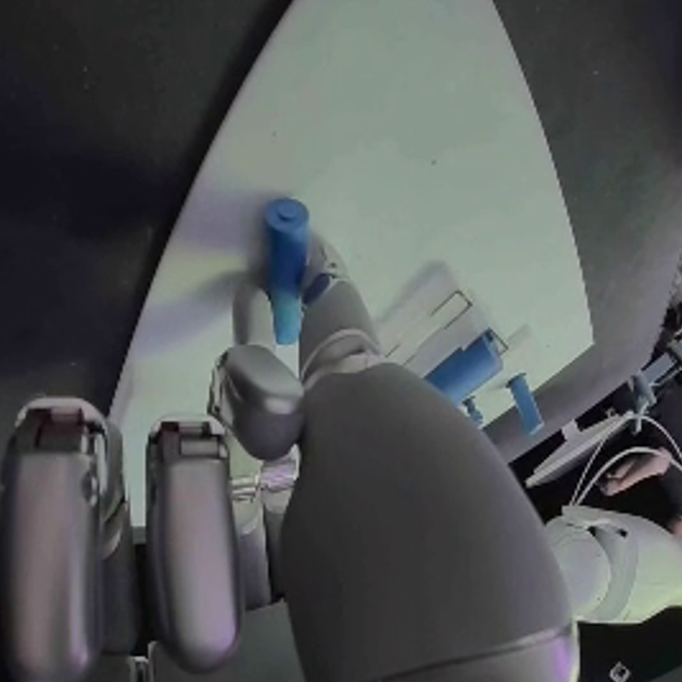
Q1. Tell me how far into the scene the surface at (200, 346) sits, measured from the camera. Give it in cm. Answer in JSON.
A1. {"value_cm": 14.2}

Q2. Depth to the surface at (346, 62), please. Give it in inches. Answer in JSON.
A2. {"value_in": 3.4}

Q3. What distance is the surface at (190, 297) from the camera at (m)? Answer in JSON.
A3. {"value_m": 0.123}

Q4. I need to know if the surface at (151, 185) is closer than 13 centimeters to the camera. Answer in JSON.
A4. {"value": true}

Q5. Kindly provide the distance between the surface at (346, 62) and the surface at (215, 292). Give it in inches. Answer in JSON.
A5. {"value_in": 3.1}

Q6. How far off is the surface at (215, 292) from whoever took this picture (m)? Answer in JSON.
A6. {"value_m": 0.126}

